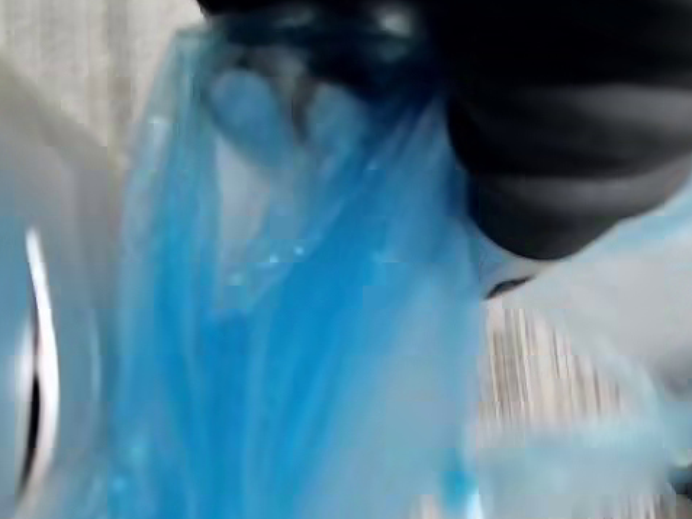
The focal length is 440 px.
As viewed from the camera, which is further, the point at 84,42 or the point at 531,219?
the point at 84,42

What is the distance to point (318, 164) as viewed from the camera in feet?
0.32

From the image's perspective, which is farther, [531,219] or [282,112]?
[282,112]

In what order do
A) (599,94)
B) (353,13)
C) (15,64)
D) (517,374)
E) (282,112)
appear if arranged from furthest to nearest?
(517,374)
(15,64)
(282,112)
(353,13)
(599,94)

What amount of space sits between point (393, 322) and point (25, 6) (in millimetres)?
597

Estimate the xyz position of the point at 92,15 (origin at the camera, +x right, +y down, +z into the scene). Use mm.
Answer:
(-279, -272, 521)

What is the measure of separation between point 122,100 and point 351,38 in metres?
0.53

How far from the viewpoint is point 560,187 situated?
0.06 meters

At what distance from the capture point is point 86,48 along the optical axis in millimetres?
517

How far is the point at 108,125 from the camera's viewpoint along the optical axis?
0.52m

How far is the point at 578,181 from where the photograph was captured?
2.22 inches

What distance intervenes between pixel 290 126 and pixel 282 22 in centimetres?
2.5

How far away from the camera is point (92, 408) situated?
0.18m

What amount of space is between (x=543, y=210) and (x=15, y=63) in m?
0.60

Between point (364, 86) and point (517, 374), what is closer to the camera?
point (364, 86)

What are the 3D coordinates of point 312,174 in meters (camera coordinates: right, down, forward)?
(-0.007, -0.019, 0.099)

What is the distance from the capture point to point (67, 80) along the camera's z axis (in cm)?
50.8

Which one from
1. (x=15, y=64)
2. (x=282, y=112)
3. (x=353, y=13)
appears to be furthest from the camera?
(x=15, y=64)

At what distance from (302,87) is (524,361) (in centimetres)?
70.4

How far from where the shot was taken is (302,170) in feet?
0.34

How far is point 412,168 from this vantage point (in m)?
0.08

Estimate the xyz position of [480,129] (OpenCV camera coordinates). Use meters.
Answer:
(0.019, -0.018, 0.059)

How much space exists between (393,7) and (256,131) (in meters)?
0.06
